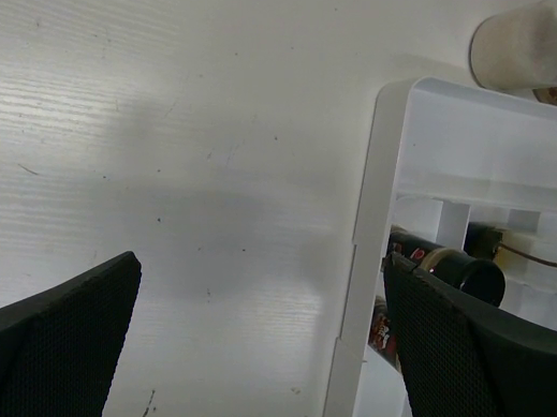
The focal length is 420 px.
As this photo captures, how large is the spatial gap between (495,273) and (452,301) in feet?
0.623

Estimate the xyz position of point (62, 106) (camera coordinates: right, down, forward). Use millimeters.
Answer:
(-135, -64, 262)

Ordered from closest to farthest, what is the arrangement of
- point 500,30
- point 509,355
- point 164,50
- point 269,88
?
point 509,355 → point 164,50 → point 269,88 → point 500,30

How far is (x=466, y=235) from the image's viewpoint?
376 mm

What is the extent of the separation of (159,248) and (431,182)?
23.1cm

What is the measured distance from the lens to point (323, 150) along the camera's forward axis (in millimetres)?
327

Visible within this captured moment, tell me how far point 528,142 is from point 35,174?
408 millimetres

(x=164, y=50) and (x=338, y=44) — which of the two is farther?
(x=338, y=44)

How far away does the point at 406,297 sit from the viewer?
11.9 cm

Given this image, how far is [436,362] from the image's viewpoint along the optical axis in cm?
9.7

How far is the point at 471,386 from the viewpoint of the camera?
0.080 meters

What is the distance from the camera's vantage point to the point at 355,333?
0.337 m

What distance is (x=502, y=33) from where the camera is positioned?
0.325 metres

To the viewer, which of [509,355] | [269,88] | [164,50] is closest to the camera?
[509,355]

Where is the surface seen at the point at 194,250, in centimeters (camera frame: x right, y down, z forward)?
(-6.1, 3.1, 30.7)

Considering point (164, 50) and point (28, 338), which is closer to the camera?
point (28, 338)

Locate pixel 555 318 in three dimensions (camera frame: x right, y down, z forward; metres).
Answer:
(0.295, 0.118, 0.445)

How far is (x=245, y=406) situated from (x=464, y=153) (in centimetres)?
28.5

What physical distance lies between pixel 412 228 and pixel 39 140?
29.0cm

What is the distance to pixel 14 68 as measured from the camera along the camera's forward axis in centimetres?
25.0

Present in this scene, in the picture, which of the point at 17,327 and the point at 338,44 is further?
the point at 338,44

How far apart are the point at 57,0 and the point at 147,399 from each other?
279 mm

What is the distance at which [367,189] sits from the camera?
33.5cm
